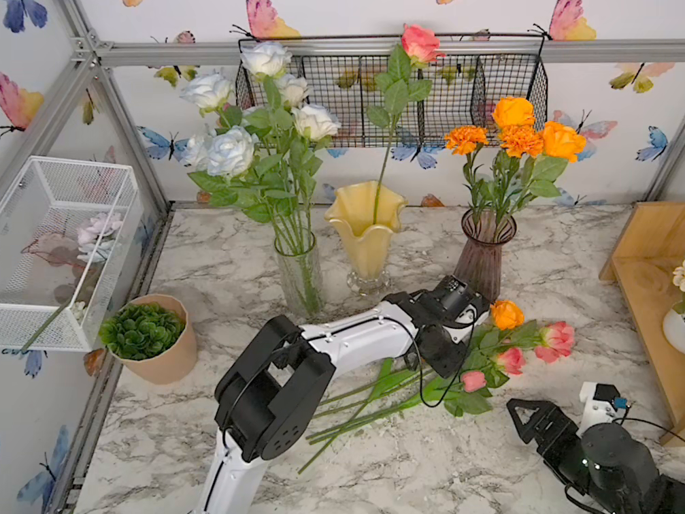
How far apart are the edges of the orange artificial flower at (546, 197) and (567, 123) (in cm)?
12.0
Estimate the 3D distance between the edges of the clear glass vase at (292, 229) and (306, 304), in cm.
15.9
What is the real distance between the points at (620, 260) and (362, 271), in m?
0.518
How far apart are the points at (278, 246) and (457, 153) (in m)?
0.354
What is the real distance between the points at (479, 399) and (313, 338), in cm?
46.4
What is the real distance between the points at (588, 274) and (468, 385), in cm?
40.2
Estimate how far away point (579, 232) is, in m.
1.185
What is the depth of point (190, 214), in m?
1.233
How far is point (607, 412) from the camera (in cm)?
72.9
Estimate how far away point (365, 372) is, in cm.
96.4
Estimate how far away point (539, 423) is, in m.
0.704
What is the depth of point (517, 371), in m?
0.937
